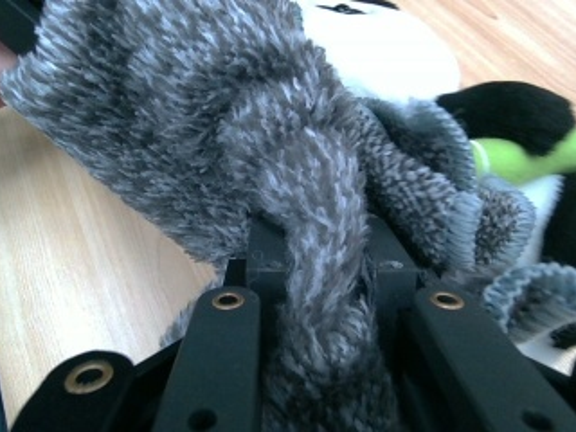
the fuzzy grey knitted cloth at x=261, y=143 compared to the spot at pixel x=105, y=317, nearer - The fuzzy grey knitted cloth at x=261, y=143
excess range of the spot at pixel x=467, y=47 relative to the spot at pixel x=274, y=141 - 18.9 cm
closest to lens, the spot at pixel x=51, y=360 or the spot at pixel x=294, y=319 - The spot at pixel x=294, y=319
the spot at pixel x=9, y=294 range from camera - 25.9 cm
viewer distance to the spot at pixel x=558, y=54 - 26.2 cm
